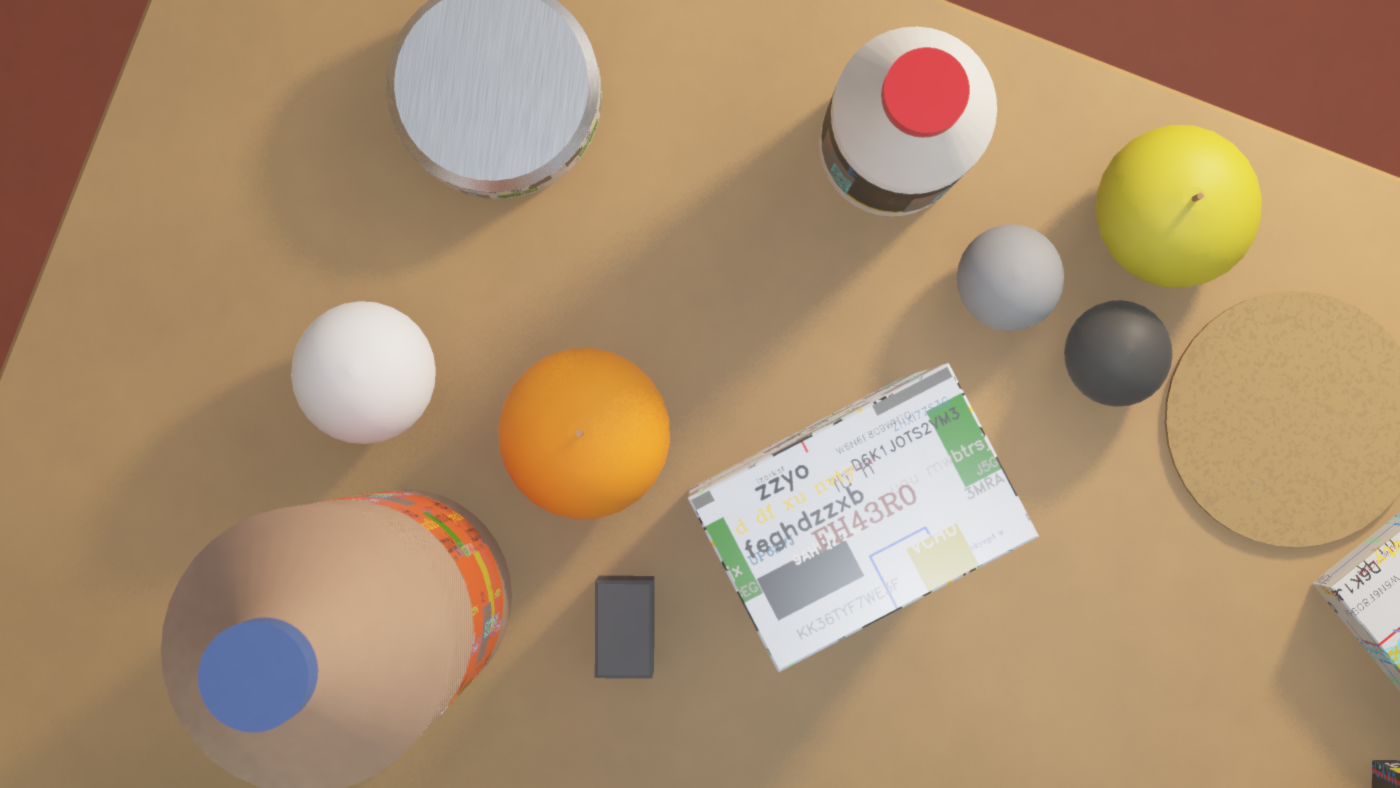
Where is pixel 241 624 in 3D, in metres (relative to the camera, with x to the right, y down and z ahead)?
(-0.124, 0.063, 0.610)

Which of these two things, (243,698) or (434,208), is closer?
(243,698)

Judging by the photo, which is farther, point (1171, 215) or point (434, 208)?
point (434, 208)

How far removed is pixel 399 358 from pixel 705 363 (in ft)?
0.42

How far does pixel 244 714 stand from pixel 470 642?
0.16 meters

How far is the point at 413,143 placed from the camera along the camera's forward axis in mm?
889

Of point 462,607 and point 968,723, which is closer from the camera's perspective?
point 462,607

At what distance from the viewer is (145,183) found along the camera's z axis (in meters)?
0.92

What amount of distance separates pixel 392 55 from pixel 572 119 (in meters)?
0.08

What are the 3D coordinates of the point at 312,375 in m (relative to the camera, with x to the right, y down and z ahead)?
(-0.150, -0.007, 0.871)

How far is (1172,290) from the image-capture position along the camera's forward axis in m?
0.92

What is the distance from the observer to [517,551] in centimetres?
92.1

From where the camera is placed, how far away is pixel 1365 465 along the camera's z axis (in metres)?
0.92

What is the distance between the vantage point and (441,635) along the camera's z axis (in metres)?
0.69

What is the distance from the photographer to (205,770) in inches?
36.18

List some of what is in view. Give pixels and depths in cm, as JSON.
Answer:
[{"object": "box", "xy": [861, 514], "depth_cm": 74.8}, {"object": "ball", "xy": [1010, 277], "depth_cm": 88.0}]

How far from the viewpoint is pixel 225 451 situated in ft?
3.02

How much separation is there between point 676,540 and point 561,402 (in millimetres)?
93
